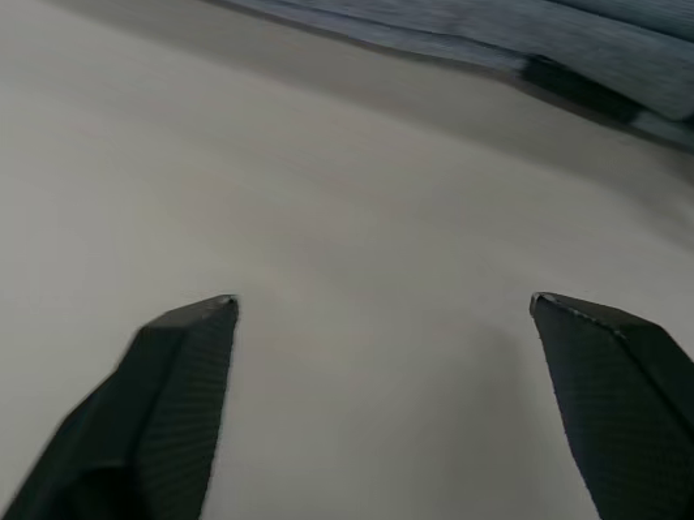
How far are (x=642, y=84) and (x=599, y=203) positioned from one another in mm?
31

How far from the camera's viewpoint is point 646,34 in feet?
0.378

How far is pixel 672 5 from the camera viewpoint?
11.1 centimetres

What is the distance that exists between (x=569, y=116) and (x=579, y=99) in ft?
0.033

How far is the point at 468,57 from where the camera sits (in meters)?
0.147

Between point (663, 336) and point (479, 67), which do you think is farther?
point (479, 67)

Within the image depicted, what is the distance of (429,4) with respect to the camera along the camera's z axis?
0.439 feet

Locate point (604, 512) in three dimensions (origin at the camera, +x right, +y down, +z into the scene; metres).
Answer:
(0.038, 0.037, 0.074)

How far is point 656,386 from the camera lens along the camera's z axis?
6.3 cm

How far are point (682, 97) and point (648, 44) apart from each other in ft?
0.048

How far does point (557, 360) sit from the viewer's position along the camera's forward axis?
90 millimetres

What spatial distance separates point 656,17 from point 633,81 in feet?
0.046

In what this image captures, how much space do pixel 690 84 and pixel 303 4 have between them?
0.347 ft

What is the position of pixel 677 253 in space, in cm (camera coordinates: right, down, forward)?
(8.5, -0.2, 13.0)

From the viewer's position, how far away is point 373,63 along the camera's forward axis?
0.166 m

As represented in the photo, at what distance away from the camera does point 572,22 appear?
0.394 feet

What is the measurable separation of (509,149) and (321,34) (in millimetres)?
76

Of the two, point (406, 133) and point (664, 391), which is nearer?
point (664, 391)

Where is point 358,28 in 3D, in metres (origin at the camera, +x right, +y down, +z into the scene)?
(0.003, -0.070, 0.156)

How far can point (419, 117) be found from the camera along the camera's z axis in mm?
155

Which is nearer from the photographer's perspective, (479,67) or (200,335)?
(200,335)
